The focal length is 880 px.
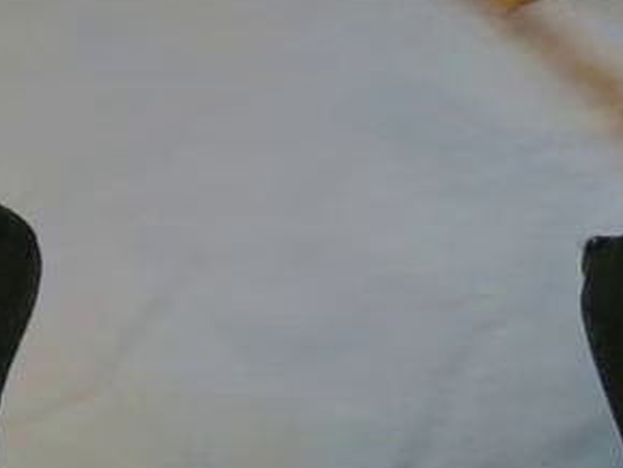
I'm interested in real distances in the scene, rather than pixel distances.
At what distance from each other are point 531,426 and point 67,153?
26.9 cm

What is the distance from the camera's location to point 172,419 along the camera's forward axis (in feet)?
1.102

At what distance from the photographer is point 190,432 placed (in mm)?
333

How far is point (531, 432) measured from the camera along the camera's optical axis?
0.348 meters

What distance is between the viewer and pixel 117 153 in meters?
0.458

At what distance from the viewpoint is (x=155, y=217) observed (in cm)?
41.6

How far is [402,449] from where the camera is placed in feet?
1.112

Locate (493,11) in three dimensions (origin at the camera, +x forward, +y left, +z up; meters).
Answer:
(0.546, -0.110, 0.137)

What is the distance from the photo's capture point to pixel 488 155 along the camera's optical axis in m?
0.440

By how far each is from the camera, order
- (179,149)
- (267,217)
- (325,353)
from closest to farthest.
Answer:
1. (325,353)
2. (267,217)
3. (179,149)

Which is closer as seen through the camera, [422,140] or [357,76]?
[422,140]

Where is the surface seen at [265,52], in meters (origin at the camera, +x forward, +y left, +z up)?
(0.532, 0.029, 0.110)

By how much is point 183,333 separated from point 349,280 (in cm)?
7.5

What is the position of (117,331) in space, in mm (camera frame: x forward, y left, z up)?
(362, 82, -41)

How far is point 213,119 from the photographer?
0.478 metres

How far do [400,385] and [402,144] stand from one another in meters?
0.144

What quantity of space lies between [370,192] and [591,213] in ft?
0.327

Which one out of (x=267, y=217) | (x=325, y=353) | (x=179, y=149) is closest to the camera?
(x=325, y=353)

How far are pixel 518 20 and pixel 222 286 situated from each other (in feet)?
0.871

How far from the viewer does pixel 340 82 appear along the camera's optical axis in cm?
50.0

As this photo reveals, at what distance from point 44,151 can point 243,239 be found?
0.138 m

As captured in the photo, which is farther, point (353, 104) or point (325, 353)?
point (353, 104)
